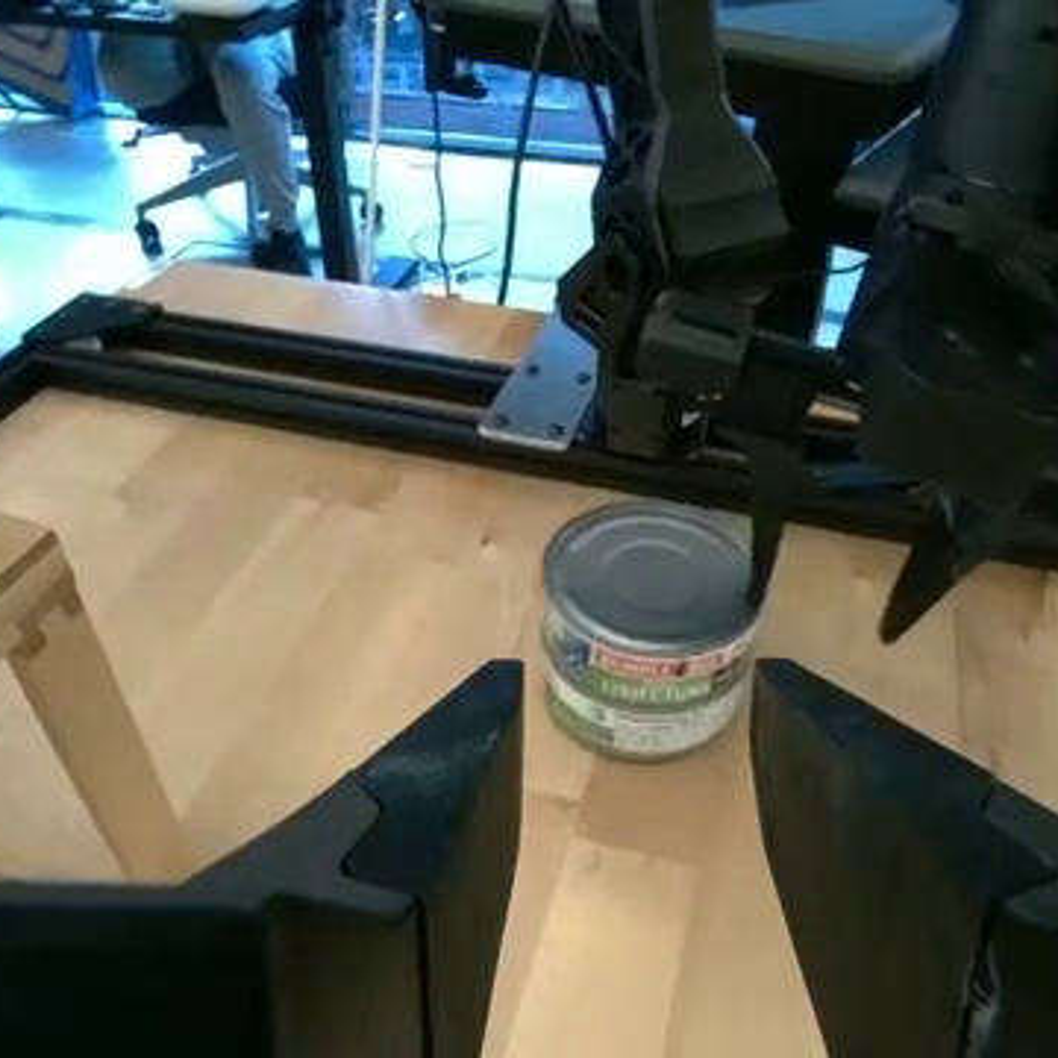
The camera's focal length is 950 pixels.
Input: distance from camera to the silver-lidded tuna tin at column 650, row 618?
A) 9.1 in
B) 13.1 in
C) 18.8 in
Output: B) 13.1 in
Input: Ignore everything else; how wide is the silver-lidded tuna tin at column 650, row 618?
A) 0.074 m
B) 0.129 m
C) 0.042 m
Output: A) 0.074 m
